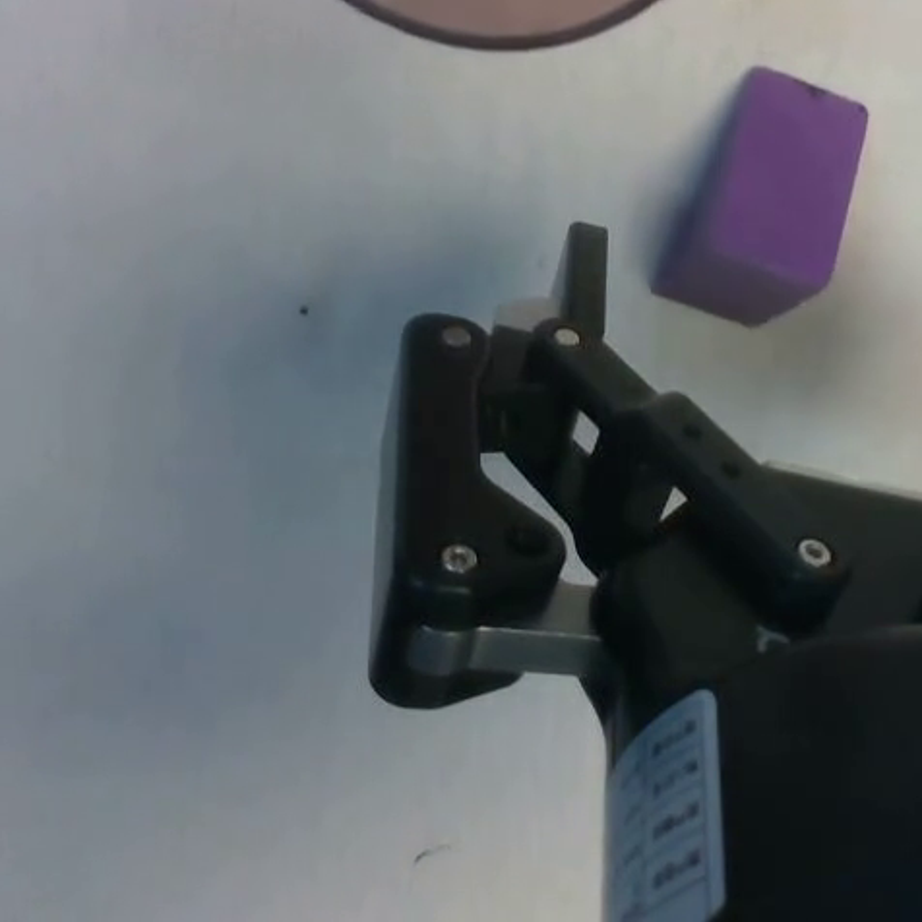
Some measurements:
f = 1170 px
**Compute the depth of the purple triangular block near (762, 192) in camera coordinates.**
about 24.5 centimetres

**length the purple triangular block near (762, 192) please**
about 5.7 centimetres

